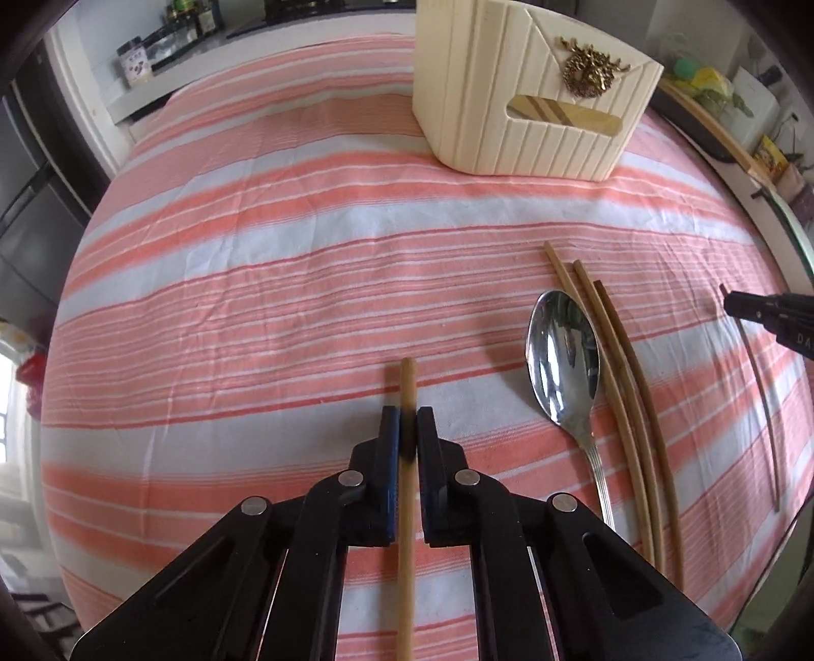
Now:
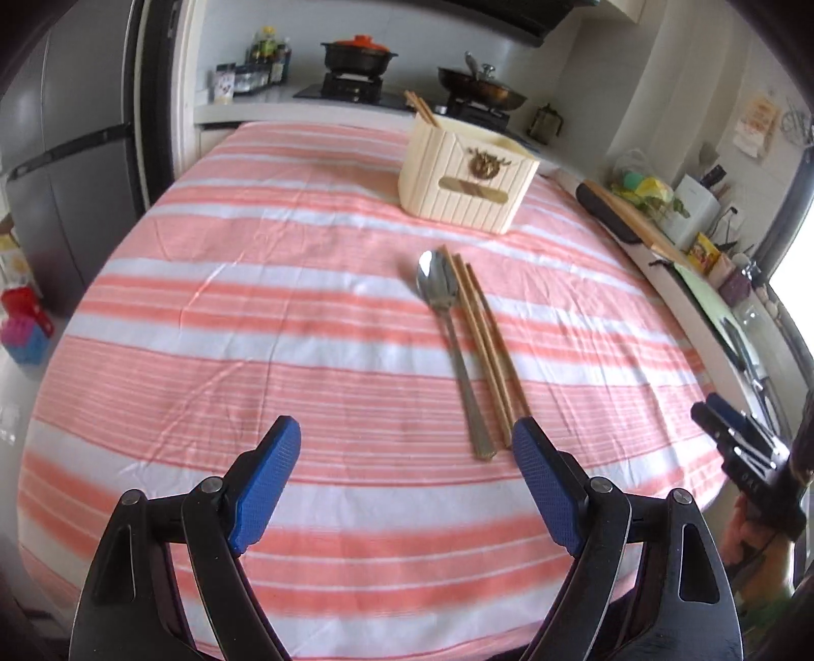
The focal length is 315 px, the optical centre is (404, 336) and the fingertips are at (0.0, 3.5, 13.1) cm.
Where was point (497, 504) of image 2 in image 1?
out of view
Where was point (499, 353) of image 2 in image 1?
[660, 483]
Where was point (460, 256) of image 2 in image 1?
[580, 265]
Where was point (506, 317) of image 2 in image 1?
[665, 389]
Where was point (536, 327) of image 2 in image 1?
[695, 384]
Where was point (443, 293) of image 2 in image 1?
[584, 396]
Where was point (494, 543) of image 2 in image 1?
out of view
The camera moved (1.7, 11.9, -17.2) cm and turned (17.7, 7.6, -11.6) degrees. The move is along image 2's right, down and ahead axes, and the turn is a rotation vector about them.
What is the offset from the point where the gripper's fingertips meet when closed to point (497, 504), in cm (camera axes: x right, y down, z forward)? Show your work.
In image 1: out of view, so can't triangulate
Depth by eye ≈ 17.8 cm
Right of the camera ≈ 6.1 cm
Down from the camera ≈ 10.9 cm
From the fingertips = (right, down, depth) − fingertips = (6.1, 10.9, 17.8) − (0.0, 3.5, 13.1) = (6.1, 7.4, 4.7) cm
Between the fingers? no
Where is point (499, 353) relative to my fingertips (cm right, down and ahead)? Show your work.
In image 1: (660, 483)
Lens distortion: too large to triangulate
Depth by eye ≈ 26.7 cm
Right of the camera ≈ 8.3 cm
Down from the camera ≈ 1.5 cm
From the fingertips = (right, down, depth) − fingertips = (8.3, 1.5, 26.7) − (0.0, 3.5, 13.1) = (8.3, -2.0, 13.6) cm
Between the fingers? no
